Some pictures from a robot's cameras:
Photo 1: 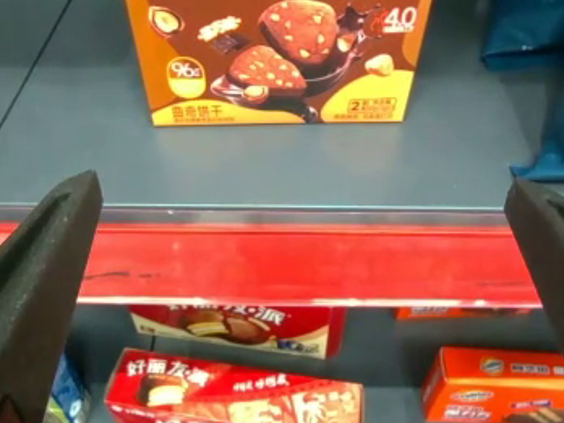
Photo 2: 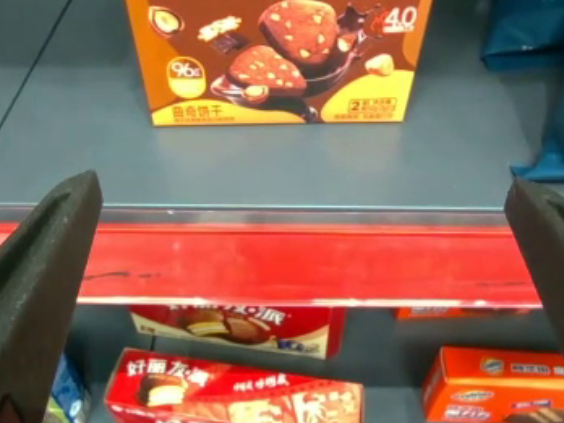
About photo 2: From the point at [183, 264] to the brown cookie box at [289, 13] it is 4.8 inches.
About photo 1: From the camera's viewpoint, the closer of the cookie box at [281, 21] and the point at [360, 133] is the cookie box at [281, 21].
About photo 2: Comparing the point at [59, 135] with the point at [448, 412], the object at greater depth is the point at [448, 412].
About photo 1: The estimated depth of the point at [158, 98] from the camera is 10.1 inches.
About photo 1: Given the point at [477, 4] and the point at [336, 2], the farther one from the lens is the point at [477, 4].
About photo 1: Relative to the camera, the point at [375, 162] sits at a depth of 10.1 inches.
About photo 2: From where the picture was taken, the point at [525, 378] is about 20.5 inches away.
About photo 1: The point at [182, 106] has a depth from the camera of 10.3 inches.
